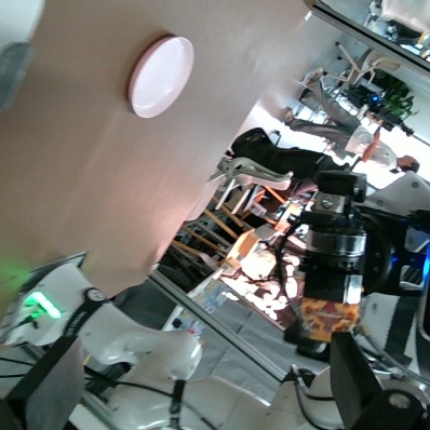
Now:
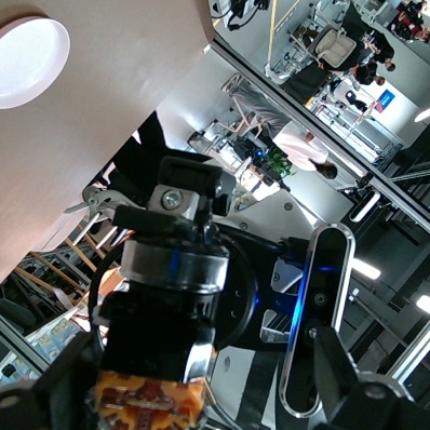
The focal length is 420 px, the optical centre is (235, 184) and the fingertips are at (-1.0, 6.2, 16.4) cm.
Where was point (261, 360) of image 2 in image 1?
[403, 307]
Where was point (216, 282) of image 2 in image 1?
[360, 249]
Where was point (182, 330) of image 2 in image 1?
[342, 276]
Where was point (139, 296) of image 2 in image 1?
[318, 259]
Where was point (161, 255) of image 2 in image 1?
[327, 237]
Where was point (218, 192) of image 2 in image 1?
[356, 191]
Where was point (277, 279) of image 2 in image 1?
[410, 242]
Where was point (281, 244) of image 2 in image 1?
[409, 217]
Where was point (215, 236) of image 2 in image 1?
[357, 218]
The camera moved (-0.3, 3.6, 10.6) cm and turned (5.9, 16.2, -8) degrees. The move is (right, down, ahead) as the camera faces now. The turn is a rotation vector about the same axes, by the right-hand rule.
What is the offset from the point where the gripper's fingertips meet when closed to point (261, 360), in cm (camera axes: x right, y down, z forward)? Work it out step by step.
Match in image 1: (403, 307)
Lens distortion: small
Without the rotation = (403, 307) rotated by (-5.9, -16.2, 8) degrees = (259, 360)
Shift in x = 259 - 261 = -2 px, too small to triangulate
Estimated depth ≈ 27.3 cm
Right of the camera = (x - centre x) * depth / focal length = (261 - 235) * 27.3 / 420 = 1.7 cm
Down from the camera = (y - centre y) * depth / focal length = (360 - 184) * 27.3 / 420 = 11.4 cm
From the fingertips = (right, down, depth) - fingertips = (1.7, 11.4, 27.3) - (-1.0, 6.2, 16.4) = (2.7, 5.2, 10.9) cm
Between the fingers? no
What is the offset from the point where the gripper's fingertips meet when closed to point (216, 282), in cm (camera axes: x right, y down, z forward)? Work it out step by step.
Match in image 1: (360, 249)
Lens distortion: small
Without the rotation = (360, 249) rotated by (-5.9, -16.2, 8) degrees = (226, 299)
Shift in y = 299 - 282 = 17 px
Pixels from centre = 299 - 184 = 115 px
Depth = (focal length * move down - pixels from centre * move ahead) / shift = (420 * 3.6 - 115 * 10.6) / 17 = (1512 - 1219) / 17 = 293 / 17 = 17.2 cm
Right of the camera = (x - centre x) * depth / focal length = (216 - 235) * 17.2 / 420 = -0.8 cm
Down from the camera = (y - centre y) * depth / focal length = (282 - 184) * 17.2 / 420 = 4.0 cm
From the fingertips = (right, down, depth) - fingertips = (-0.8, 4.0, 17.2) - (-1.0, 6.2, 16.4) = (0.2, -2.2, 0.8) cm
Between the fingers? no
